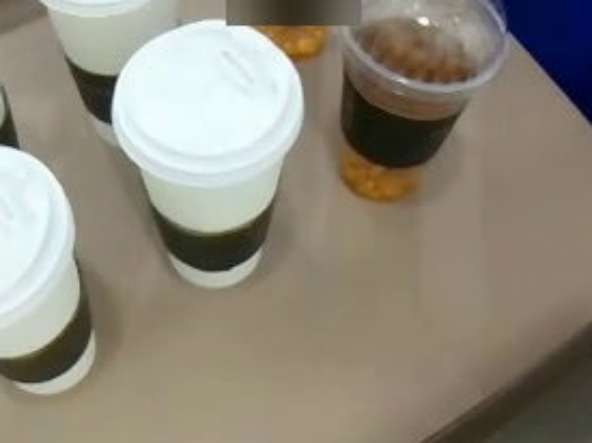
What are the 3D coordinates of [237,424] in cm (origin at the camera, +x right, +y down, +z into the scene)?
(-3.3, 11.9, 44.5)

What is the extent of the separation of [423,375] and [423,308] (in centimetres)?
4.4

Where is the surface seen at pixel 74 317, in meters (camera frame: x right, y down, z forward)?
(-0.111, 0.048, 0.379)

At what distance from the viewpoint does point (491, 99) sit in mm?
575

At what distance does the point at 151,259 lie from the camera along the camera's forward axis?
1.610 ft

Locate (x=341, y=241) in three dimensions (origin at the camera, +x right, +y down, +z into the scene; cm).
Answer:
(3.0, 1.3, 50.8)

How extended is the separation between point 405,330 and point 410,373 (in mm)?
28

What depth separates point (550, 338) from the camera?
487 mm

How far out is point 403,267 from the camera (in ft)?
1.65

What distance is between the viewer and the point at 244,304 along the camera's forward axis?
48.2 cm

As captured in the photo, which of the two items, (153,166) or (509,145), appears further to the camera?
(509,145)

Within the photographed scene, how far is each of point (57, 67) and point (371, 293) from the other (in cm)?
28.6

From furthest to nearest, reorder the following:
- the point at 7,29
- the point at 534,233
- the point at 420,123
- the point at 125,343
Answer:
the point at 7,29 → the point at 534,233 → the point at 125,343 → the point at 420,123

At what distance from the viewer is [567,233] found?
0.53 m

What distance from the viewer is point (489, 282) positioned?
502 millimetres

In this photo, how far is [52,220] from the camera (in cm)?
31.6

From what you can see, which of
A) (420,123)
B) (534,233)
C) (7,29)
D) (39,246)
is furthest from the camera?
(7,29)

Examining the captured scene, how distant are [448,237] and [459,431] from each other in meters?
0.14

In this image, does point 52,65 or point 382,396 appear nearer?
point 382,396

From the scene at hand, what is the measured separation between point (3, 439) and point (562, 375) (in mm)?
346

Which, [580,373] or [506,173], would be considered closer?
[580,373]

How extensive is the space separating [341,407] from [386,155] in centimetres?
15.2

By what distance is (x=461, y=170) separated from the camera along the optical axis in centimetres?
54.1
